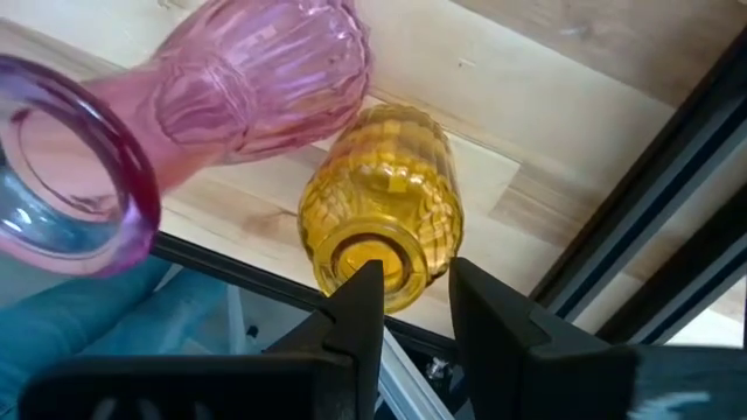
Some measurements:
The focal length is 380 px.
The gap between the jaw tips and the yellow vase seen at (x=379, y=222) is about 0.8 inches.
